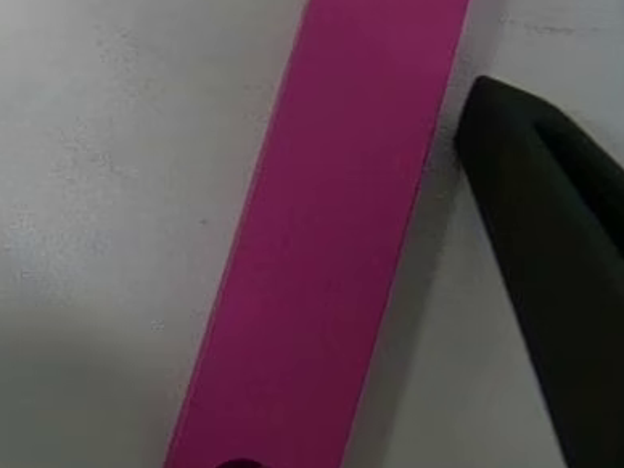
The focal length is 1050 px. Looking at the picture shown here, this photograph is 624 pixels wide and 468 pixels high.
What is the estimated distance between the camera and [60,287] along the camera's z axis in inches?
4.88

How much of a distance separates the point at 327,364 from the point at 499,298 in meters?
0.024

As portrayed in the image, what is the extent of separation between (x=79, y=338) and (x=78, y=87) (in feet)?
0.102

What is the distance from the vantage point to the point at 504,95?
0.125m

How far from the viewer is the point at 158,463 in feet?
0.403

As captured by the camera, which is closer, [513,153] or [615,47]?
[513,153]

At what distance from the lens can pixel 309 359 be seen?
0.388 ft

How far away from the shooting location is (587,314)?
10.4cm

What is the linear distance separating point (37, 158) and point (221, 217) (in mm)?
24

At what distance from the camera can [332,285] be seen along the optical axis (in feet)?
0.392

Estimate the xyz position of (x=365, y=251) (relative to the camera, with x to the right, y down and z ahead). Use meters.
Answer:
(0.005, 0.002, 0.121)

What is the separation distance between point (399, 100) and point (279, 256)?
0.022 meters

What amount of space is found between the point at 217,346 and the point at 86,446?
21mm

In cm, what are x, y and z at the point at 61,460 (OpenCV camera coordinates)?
(-2.9, 2.7, 12.1)

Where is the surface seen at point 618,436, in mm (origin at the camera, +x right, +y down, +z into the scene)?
(25, 17, 100)

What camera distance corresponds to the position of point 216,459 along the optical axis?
11.6 cm

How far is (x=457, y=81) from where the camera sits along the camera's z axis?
0.441ft

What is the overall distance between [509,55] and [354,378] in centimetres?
4.5

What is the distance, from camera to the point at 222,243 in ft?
0.419
